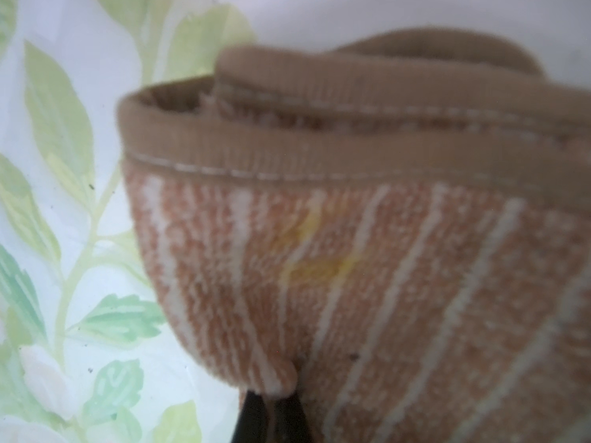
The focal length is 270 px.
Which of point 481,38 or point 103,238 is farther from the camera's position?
point 103,238

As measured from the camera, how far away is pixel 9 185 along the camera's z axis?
0.10m

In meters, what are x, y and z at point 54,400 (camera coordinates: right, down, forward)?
(-0.132, 0.091, 0.132)

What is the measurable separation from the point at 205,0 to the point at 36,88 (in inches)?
2.66

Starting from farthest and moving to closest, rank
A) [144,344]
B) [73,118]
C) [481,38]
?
[144,344], [73,118], [481,38]

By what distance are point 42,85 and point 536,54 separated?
0.465ft

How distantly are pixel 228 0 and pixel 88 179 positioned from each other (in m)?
0.07

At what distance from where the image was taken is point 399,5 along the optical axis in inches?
2.60

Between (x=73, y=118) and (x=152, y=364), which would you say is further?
(x=152, y=364)

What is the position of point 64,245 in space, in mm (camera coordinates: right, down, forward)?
(-96, 9, 101)

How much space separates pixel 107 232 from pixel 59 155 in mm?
31

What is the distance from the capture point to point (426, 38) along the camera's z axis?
0.07 metres

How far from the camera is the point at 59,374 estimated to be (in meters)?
0.12

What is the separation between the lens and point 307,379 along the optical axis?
3.27 inches

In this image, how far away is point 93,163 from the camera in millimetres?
89

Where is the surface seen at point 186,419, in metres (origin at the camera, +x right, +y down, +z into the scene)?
(-0.052, 0.088, 0.122)

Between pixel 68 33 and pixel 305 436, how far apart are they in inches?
5.08

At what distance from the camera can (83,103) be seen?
8.4 centimetres

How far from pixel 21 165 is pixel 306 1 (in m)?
0.12

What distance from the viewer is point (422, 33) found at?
0.07 meters

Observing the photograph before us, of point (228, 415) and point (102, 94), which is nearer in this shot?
point (102, 94)

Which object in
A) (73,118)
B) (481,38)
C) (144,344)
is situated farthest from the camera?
(144,344)

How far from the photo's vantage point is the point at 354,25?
0.223 feet
